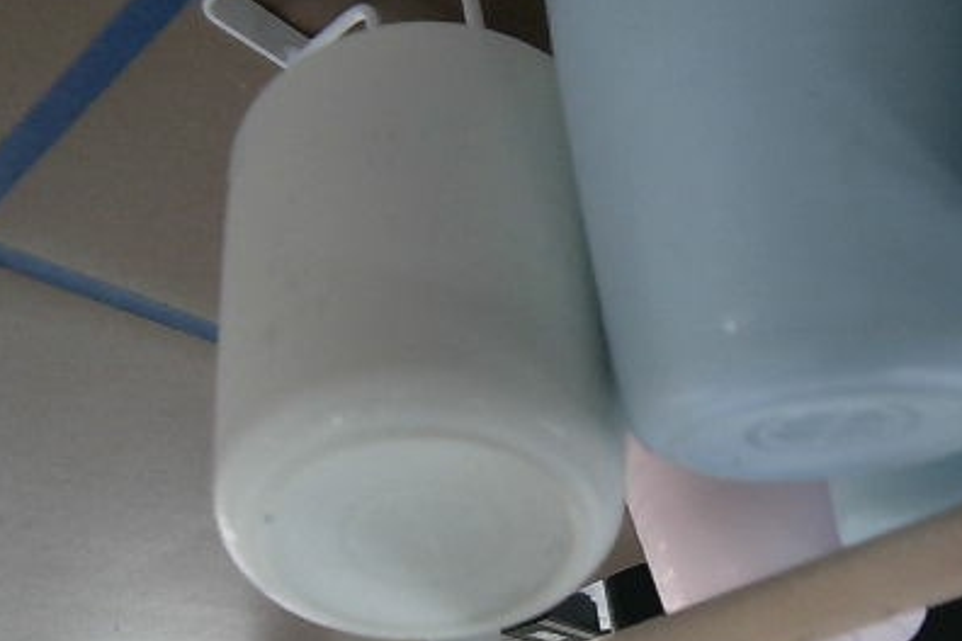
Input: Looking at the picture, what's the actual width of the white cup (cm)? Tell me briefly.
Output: Probably around 5.3 centimeters.
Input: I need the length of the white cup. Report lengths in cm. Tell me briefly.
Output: It's 9.5 centimeters long.
